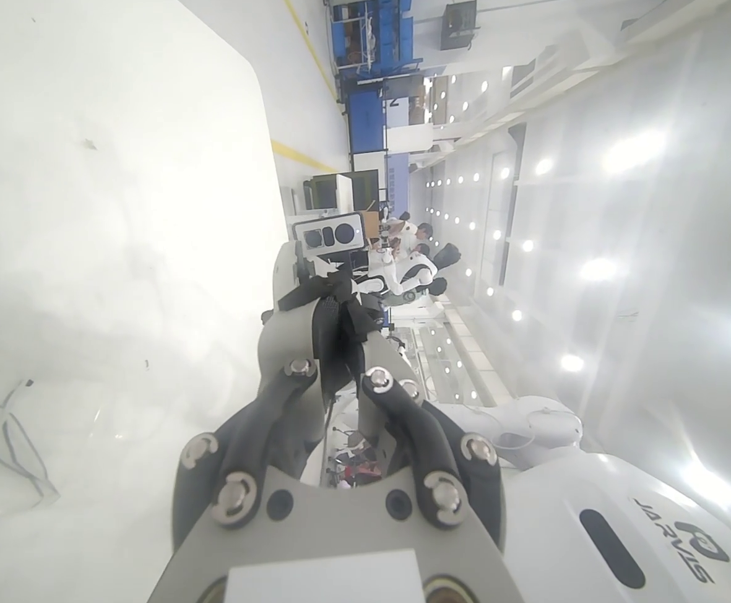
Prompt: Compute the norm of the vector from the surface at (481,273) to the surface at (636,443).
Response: Around 3.68 m

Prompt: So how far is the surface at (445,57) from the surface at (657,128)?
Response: Around 2.95 m

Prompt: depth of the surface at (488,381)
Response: Around 5.25 m

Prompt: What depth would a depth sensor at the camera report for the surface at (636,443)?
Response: Around 3.69 m

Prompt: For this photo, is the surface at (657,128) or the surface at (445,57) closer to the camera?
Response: The surface at (657,128)

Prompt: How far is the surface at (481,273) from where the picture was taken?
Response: Around 6.36 m

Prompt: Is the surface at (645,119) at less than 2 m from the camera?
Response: No

